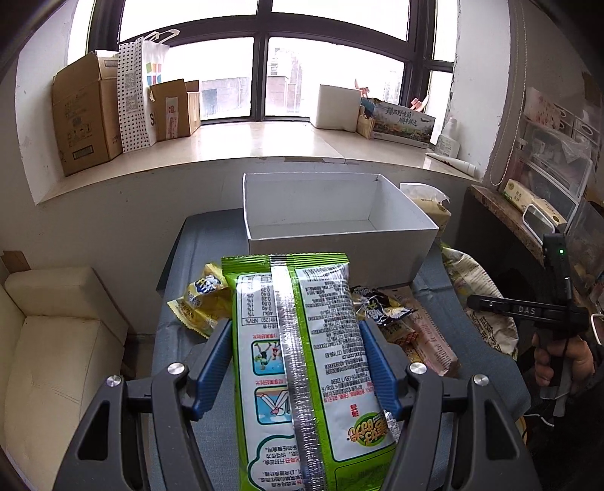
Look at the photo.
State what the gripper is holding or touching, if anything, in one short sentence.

The gripper is holding a green and white snack packet.

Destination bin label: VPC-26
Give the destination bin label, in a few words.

VPC-26

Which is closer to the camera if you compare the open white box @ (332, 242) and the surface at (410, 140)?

open white box @ (332, 242)

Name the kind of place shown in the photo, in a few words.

Indoor room with a window

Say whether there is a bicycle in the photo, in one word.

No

